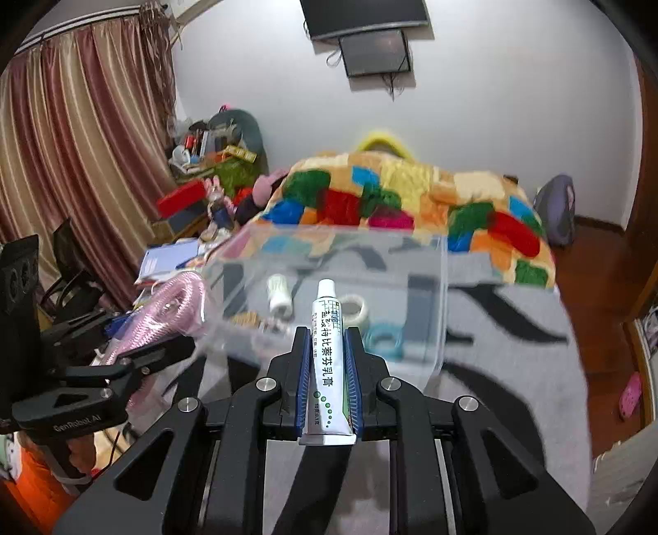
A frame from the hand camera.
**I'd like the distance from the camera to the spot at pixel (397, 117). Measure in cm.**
Close to 134.1 centimetres.

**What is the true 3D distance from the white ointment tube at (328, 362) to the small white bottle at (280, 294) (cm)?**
roughly 19.1 centimetres

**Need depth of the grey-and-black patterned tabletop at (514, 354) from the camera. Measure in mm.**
Roughly 190 millimetres.

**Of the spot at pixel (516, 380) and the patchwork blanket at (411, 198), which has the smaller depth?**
The closer one is the spot at pixel (516, 380).

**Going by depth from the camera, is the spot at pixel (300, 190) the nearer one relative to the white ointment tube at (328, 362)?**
no

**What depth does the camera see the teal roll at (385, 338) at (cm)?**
The camera is 23.6 centimetres from the teal roll at (385, 338).

